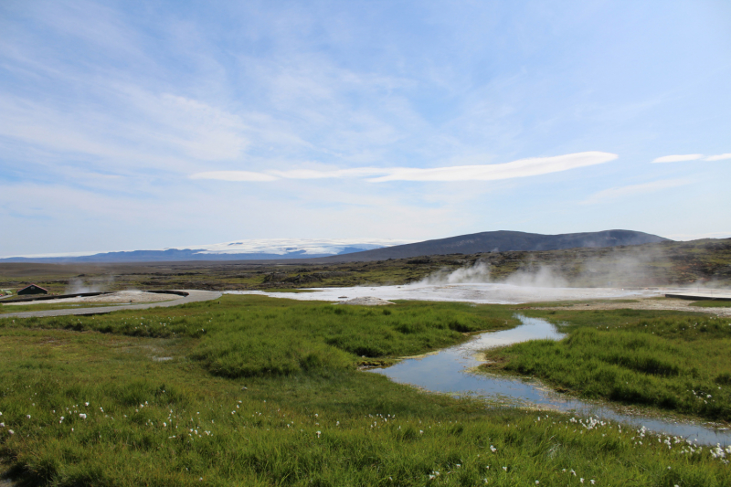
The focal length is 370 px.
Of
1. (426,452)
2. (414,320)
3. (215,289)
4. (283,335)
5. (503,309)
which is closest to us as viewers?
(426,452)

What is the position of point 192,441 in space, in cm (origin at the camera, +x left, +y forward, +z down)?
(316, 675, 361)

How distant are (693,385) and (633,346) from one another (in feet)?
14.5

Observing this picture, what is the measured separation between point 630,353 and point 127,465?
17.7 m

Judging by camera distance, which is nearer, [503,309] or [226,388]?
[226,388]

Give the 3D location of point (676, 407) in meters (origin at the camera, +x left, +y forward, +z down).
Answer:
(-9.73, 11.59, 5.15)

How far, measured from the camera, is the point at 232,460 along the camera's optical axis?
6.20 metres

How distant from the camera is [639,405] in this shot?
1201cm

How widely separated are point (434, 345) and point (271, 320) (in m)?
10.5

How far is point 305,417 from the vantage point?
31.1 feet

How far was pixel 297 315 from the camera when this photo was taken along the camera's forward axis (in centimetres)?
2645

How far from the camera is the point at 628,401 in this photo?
487 inches

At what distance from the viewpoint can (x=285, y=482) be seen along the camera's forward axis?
5664 mm

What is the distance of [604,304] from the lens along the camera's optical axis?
1432 inches

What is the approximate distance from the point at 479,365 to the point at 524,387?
11.3ft

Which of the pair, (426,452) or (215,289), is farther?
(215,289)

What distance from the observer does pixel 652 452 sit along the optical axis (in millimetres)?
7262

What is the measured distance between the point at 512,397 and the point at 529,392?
1040 mm

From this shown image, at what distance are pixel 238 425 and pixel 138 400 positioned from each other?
3.45 metres

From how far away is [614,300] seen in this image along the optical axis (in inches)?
1564

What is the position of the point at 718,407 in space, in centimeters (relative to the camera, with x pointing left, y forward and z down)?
(-1057, 1109, 490)

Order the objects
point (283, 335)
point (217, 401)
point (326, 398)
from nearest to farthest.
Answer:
point (217, 401) < point (326, 398) < point (283, 335)

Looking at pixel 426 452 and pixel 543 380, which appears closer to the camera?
pixel 426 452
